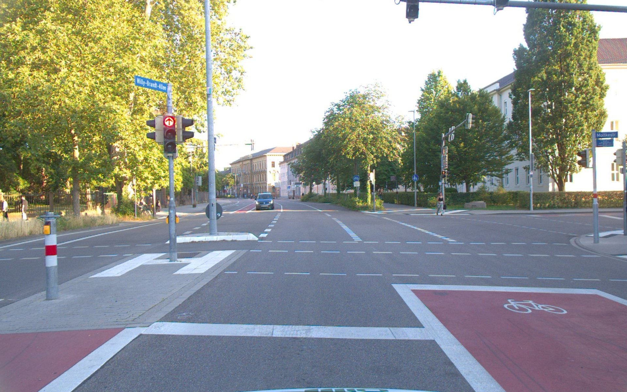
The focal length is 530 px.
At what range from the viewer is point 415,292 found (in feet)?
27.0

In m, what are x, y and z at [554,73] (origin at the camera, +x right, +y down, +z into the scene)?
(18.34, -8.89, 41.12)

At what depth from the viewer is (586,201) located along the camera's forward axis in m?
40.0

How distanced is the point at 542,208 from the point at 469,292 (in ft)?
115

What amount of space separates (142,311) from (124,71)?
2555 cm

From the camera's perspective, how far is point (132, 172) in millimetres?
39597

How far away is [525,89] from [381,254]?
35059 millimetres

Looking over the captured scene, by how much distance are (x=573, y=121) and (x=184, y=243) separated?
34.0m

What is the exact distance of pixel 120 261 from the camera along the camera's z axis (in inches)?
505

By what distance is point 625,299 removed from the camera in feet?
26.6

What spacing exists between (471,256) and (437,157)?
35284 mm

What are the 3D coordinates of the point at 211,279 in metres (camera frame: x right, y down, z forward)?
(-1.87, 1.45, 9.21)

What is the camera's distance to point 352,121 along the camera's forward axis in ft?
145

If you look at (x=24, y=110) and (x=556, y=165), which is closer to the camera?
(x=24, y=110)

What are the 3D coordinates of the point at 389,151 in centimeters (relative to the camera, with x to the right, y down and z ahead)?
(721, -396, 5343)

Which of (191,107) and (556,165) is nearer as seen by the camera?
(556,165)

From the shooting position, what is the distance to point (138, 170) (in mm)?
40071

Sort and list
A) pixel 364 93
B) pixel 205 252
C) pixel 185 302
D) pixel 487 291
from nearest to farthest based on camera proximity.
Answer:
1. pixel 185 302
2. pixel 487 291
3. pixel 205 252
4. pixel 364 93

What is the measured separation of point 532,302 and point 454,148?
3952 centimetres

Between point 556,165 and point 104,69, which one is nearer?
point 104,69

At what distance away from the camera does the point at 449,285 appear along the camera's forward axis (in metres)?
8.88

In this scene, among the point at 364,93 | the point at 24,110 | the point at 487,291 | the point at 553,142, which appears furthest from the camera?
the point at 364,93

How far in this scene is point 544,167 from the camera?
4606 cm
